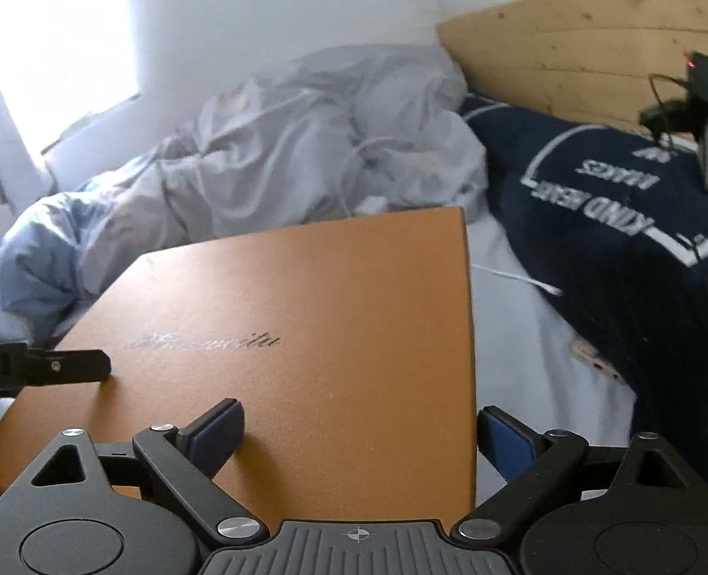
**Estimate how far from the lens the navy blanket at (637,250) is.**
266 mm

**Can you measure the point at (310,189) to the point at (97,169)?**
896 mm

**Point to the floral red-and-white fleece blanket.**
Floral red-and-white fleece blanket not found

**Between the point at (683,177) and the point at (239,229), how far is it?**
738 mm

